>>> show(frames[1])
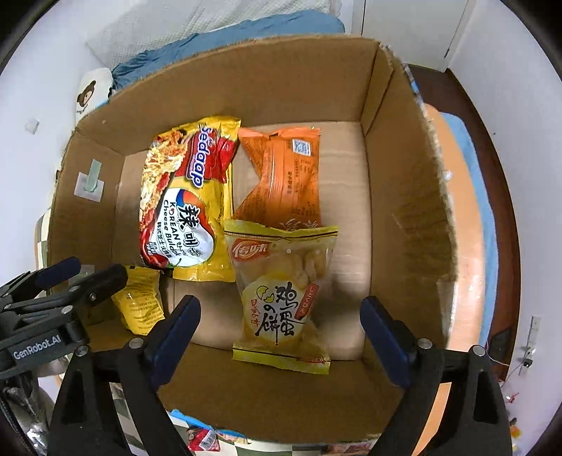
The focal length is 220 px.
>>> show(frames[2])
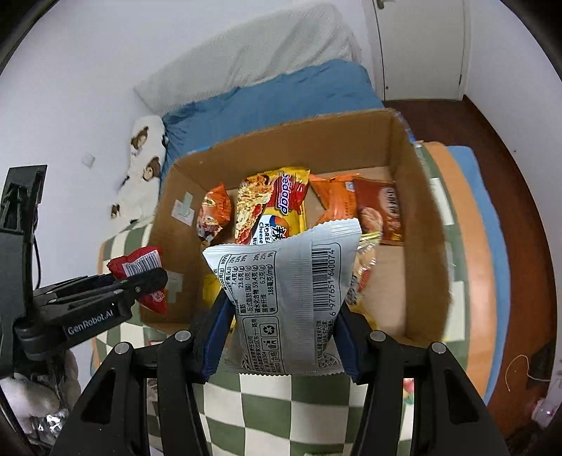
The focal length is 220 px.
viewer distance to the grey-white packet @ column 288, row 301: 97 millimetres.
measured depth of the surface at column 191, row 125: 1249 millimetres.
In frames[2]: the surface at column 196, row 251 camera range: 369 millimetres.
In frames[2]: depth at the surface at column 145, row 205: 1074 millimetres.
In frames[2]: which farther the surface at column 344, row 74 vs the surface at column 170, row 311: The surface at column 344, row 74.
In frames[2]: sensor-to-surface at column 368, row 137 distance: 251 millimetres.
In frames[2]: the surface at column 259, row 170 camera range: 338 millimetres.
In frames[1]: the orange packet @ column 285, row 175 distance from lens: 178 millimetres.
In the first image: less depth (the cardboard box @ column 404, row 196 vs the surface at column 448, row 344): The surface at column 448, row 344.
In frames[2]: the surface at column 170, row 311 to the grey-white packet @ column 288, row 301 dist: 277 millimetres.
